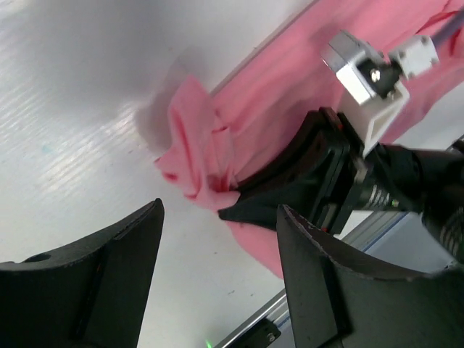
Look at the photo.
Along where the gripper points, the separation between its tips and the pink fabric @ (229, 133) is 4 in.
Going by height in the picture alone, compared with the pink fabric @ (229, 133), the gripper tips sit lower.
